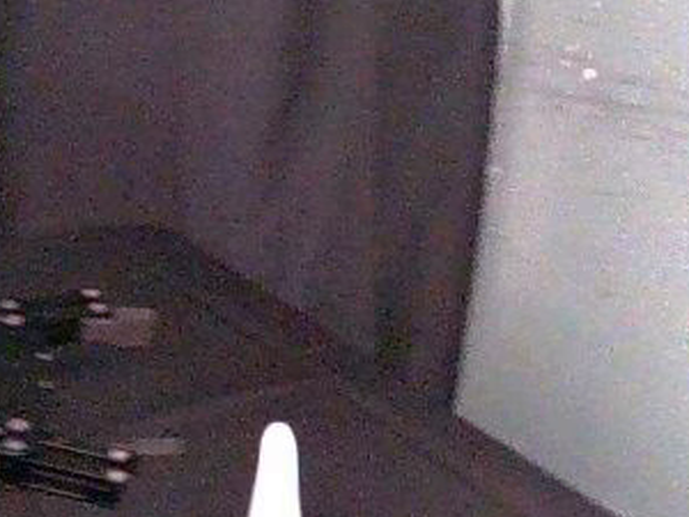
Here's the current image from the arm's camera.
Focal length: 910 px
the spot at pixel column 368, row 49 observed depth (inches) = 34
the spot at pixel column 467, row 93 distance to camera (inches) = 35
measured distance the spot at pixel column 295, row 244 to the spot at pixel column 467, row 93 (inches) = 9
